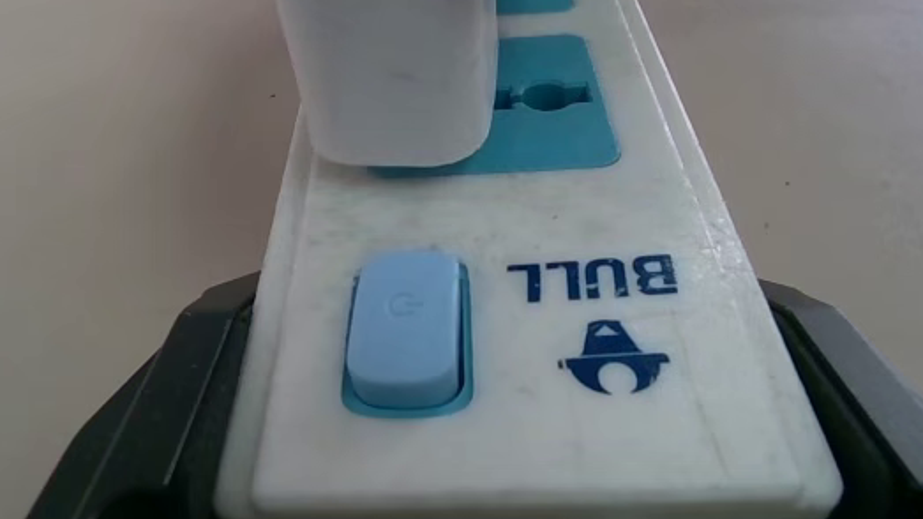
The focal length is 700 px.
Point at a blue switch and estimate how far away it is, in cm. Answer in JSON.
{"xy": [405, 332], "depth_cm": 6.6}
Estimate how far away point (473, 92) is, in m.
0.08
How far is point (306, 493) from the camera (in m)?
0.06
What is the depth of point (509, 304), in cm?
7.3
